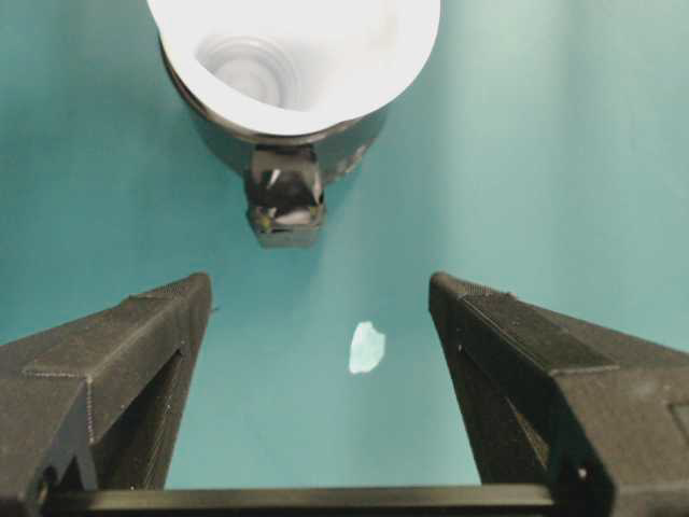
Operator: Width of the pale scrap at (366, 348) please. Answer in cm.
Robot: 1.3 centimetres
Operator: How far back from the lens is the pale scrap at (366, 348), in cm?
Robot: 23.9 centimetres
